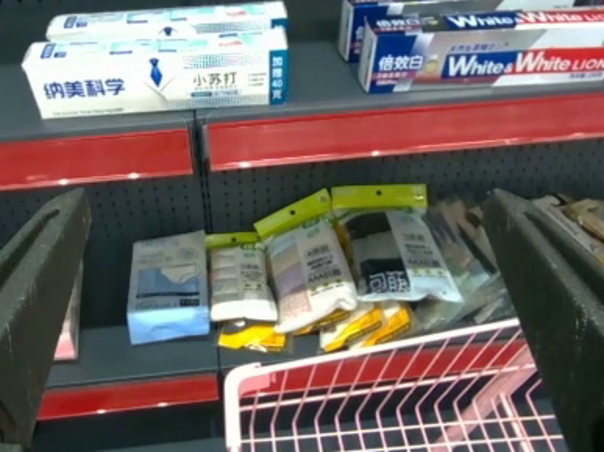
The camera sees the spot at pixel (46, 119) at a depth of 42.3 cm.
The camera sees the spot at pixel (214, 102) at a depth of 43.8 cm.
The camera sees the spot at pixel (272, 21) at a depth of 46.8 cm.
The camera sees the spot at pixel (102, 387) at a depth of 69.8 cm.
